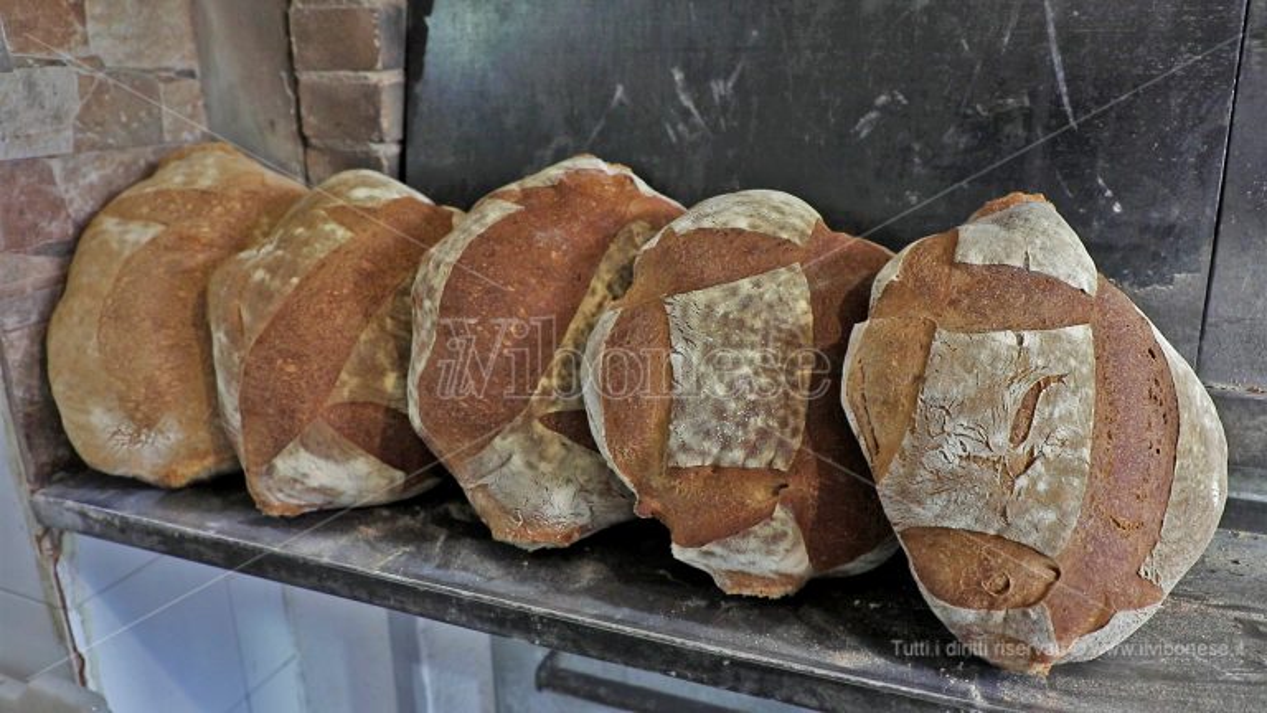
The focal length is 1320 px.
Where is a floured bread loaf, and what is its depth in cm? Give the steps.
Position in the image: (1031, 438)
Endpoints: (956, 230), (1107, 649)
Span in the image = √((1107 - 956)² + (649 - 230)²) = 445 px
Physical span ≈ 31.0 cm
Distance from the camera = focal length · physical span / span in the image = 1320 · 31.0 / 445 = 92.0 cm
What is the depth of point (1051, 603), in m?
0.906
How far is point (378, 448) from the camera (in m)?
1.206
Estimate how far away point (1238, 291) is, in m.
1.135
